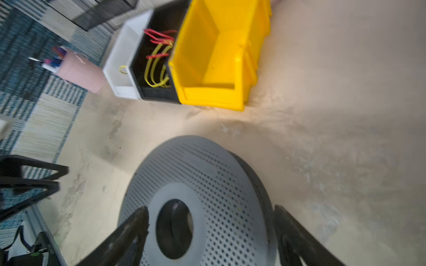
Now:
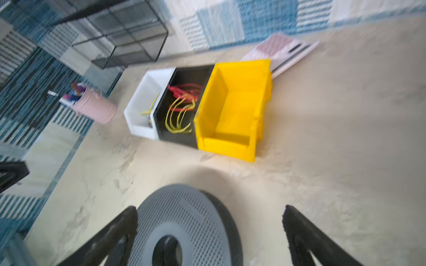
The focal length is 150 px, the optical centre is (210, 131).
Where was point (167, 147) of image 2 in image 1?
[151, 108]
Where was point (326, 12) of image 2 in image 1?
out of view
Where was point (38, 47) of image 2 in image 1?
[14, 9]
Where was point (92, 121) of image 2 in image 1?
[86, 91]
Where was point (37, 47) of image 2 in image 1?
[13, 9]
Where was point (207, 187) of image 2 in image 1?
hidden
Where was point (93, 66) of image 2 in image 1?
[78, 30]
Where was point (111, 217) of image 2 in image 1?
[102, 182]
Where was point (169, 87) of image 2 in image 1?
[144, 32]
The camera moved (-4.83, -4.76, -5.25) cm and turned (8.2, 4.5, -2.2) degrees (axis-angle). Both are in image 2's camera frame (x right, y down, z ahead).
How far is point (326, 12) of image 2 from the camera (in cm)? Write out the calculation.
Same point in image 1: out of view, so can't triangulate
Depth ≈ 35.5 cm
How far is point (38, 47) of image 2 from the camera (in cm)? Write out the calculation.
Same point in image 1: (14, 9)
Lens distortion: small, but non-square pixels can throw off triangulation
Depth ≈ 53.5 cm
